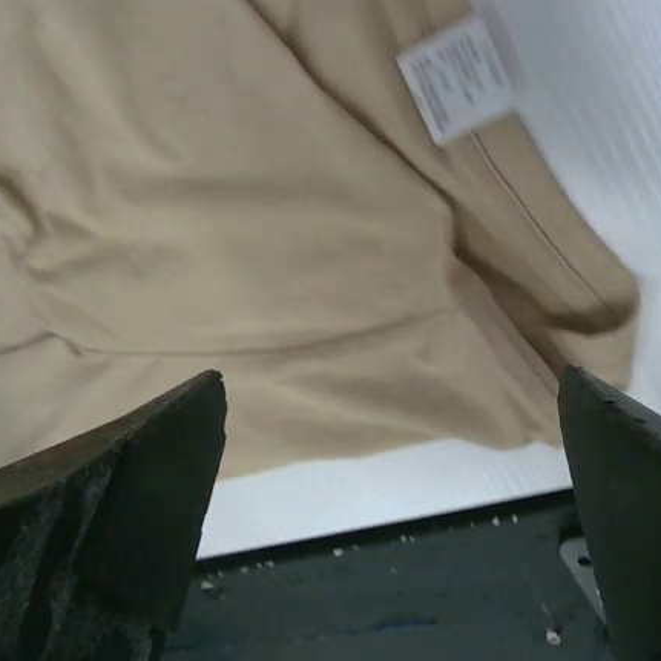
direction to move the tan cloth seen at (220, 189) to reach the white care label, left or right: right
Along the image's vertical axis, the white care label is displaced from the tan cloth seen at (220, 189) in this direction: up.
